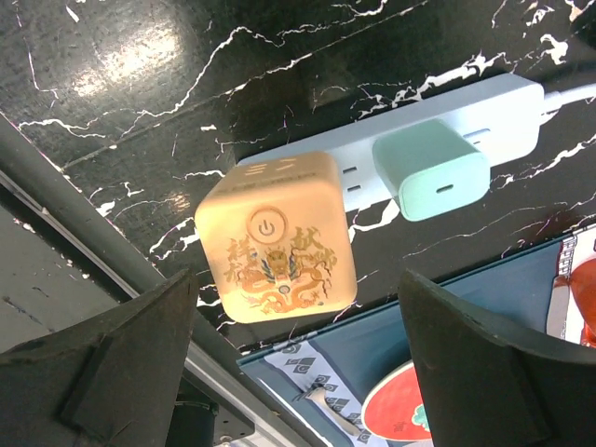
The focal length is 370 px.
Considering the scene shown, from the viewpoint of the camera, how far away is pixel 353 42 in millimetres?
187

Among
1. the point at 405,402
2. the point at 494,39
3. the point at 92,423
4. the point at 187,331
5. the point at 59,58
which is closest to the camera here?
the point at 92,423

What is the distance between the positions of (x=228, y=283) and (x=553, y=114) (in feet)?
0.746

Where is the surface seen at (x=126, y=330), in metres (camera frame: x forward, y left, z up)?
(0.087, 0.042, -0.025)

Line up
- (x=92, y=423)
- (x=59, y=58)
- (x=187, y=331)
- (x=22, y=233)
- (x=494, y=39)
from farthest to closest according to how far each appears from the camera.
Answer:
1. (x=22, y=233)
2. (x=494, y=39)
3. (x=59, y=58)
4. (x=187, y=331)
5. (x=92, y=423)

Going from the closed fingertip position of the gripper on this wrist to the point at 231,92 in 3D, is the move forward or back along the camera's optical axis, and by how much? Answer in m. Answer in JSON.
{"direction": "forward", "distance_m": 0.046}

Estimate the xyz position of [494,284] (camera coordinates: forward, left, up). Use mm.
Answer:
(324, -173, -51)

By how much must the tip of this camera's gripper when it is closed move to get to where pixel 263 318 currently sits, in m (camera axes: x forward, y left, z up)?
(0.002, 0.014, -0.019)

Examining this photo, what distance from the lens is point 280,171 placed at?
0.152 m

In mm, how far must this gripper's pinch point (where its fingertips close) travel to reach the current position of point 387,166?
72

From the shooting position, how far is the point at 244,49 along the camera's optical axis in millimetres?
183

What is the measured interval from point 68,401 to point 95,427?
13 mm

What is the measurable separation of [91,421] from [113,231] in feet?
0.644

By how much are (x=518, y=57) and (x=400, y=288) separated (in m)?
0.159

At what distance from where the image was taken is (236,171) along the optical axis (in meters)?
0.172

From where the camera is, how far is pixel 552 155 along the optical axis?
249 mm

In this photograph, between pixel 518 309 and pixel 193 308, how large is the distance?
33.8cm

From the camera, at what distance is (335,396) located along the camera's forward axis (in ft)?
1.369

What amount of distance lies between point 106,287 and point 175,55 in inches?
7.10

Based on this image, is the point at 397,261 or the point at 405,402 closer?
the point at 397,261

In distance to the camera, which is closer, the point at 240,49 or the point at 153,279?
the point at 240,49

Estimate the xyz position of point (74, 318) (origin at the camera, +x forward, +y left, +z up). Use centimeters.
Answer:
(28.2, 17.7, -7.1)

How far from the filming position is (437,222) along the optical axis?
0.274 metres

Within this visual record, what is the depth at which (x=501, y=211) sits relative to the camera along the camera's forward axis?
0.906 ft

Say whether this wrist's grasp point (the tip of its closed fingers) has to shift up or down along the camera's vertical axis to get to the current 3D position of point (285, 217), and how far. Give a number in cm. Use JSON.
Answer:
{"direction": "up", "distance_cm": 2.3}

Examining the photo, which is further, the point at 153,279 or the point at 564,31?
the point at 153,279

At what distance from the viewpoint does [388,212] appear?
0.262 m
